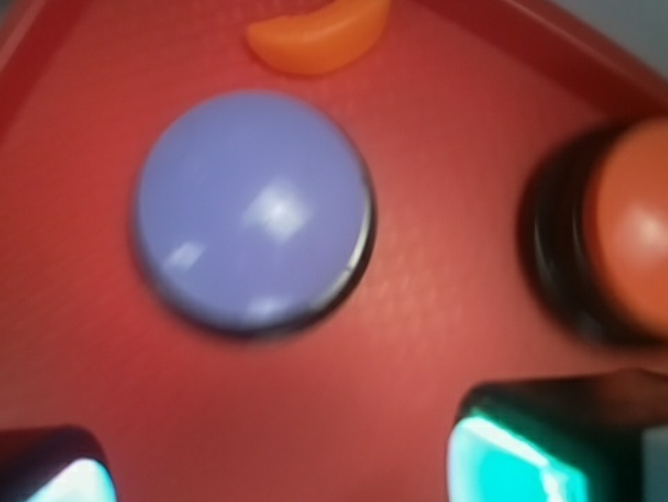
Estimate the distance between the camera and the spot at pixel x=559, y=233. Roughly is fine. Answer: roughly 16 cm
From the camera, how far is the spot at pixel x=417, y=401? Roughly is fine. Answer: roughly 16 cm
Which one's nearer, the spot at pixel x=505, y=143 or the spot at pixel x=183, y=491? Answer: the spot at pixel x=183, y=491
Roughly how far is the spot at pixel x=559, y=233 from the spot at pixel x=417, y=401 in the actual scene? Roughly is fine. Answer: roughly 8 cm
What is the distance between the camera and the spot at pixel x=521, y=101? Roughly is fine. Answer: roughly 19 cm
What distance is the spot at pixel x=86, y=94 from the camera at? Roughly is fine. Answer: roughly 17 cm
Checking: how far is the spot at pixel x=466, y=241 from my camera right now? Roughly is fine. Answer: roughly 17 cm
